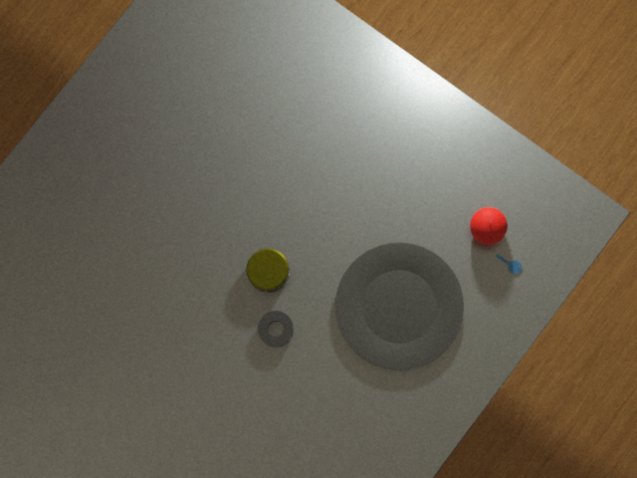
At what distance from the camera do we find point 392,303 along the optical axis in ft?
8.521

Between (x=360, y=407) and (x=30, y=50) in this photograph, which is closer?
(x=360, y=407)

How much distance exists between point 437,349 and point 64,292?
757mm

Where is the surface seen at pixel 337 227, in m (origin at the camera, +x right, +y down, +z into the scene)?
(0.039, -0.023, 2.633)

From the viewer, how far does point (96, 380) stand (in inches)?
102.59

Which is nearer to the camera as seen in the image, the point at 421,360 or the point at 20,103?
the point at 421,360

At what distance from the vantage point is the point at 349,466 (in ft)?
8.373

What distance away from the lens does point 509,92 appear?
3.478 meters

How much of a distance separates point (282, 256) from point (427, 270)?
28.9cm

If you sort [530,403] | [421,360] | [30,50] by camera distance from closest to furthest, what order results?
[421,360]
[530,403]
[30,50]

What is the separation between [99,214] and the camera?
2.662 meters

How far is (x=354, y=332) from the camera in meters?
2.584

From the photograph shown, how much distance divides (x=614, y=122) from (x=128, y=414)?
1580mm

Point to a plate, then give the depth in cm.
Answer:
(399, 306), 259.6 cm

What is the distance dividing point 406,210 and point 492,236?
0.613ft

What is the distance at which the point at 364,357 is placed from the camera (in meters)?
2.571

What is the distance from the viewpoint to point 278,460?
2.561m

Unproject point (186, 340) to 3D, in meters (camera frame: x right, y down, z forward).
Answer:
(-0.263, 0.201, 2.610)
